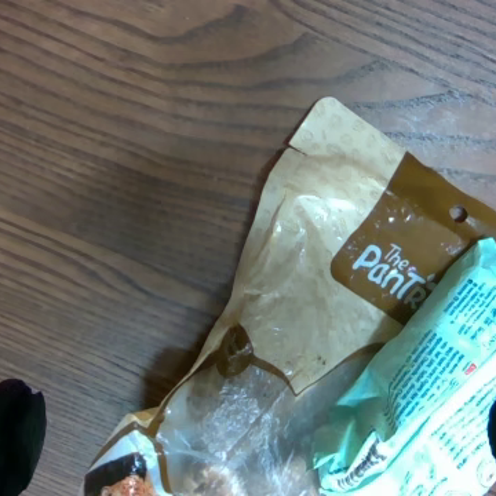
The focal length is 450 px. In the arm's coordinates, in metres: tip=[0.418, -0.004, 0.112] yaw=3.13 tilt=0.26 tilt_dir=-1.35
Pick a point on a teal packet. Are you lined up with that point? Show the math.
Teal packet: at (401, 441)
Spot straight below the gripper: (261, 287)
Error right in the picture: about 0.056 m
Error up in the picture: about -0.054 m
Picture right, in the arm's axes = (cos(yaw), sin(yaw)) = (cos(3.13), sin(3.13)) = (-1.000, 0.012)
Picture up, in the arm's axes = (-sin(yaw), cos(yaw)) = (-0.012, -1.000)
Move = error right * picture right + error up * picture up = 0.056 * (-1.000, 0.012) + (-0.054) * (-0.012, -1.000) = (-0.055, 0.055) m
Goal = tip + move = (0.418, -0.004) + (-0.055, 0.055) = (0.363, 0.051) m
Distance to move = sqrt((-0.055)^2 + 0.055^2) = 0.078 m
Lined up (within 0.02 m)? 0.078 >= 0.02, so no
